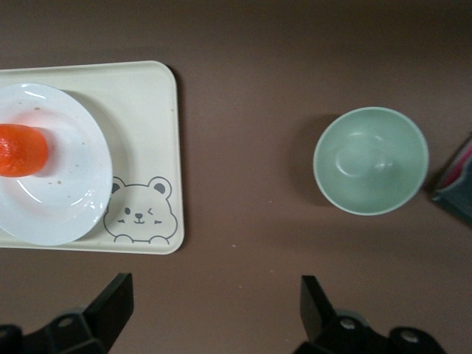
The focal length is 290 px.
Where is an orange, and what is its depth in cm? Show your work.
Position in the image: (23, 147)
Edge pixels: (23, 125), (23, 175)
Apparent size = 175 - 125 = 50 px
Physical size ≈ 6.9 cm
Distance from the camera = focal length * physical size / apparent size = 290 * 6.9 / 50 = 40.0 cm
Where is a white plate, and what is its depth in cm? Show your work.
Position in the image: (51, 206)
Edge pixels: (56, 88), (56, 244)
Apparent size = 244 - 88 = 156 px
Physical size ≈ 23.4 cm
Distance from the camera = focal length * physical size / apparent size = 290 * 23.4 / 156 = 43.5 cm
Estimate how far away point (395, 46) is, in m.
0.34
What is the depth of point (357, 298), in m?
0.40
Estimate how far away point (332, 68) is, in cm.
35.4
